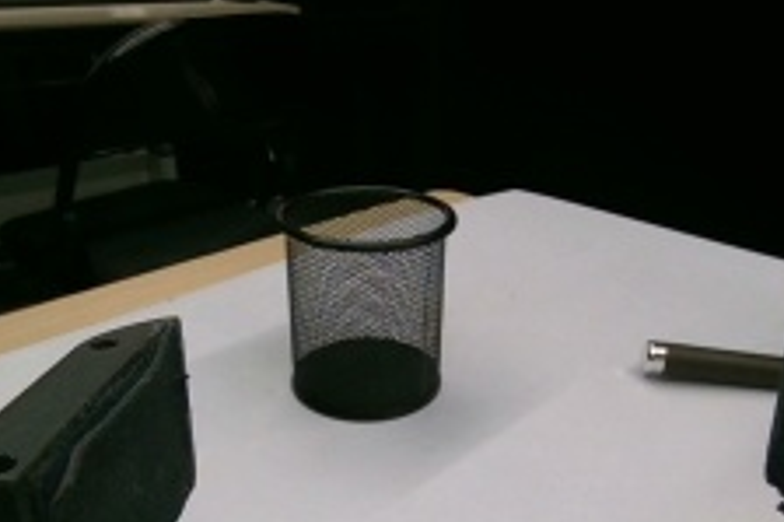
direct distance the cup at (348, 362)–the pen at (677, 362): 189 mm.
distance from camera to the pen at (677, 362): 434 mm.
the cup at (348, 362) width (real): 75 mm.
